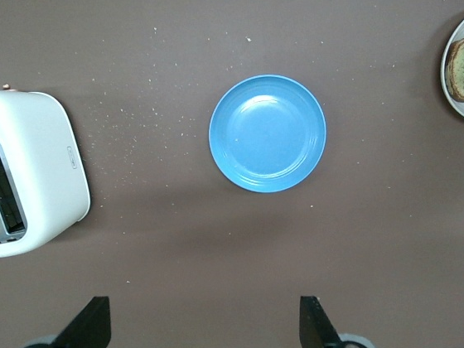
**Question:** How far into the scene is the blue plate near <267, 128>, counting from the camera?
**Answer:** Somewhere near 55.3 cm.

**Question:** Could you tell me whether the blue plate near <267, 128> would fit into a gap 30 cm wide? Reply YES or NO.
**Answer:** YES

